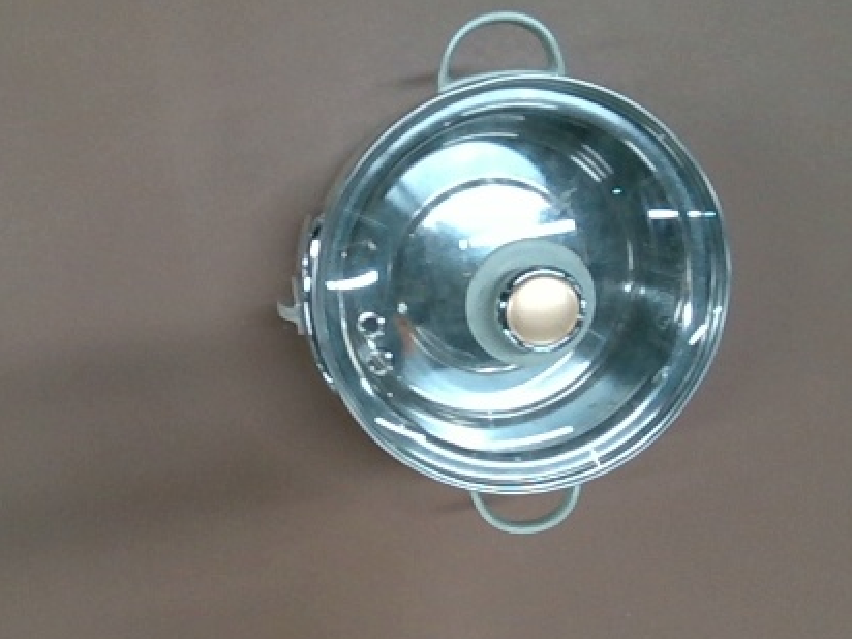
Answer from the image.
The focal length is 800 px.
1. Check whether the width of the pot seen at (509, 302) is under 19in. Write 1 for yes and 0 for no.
1
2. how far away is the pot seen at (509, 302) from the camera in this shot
About 412mm.
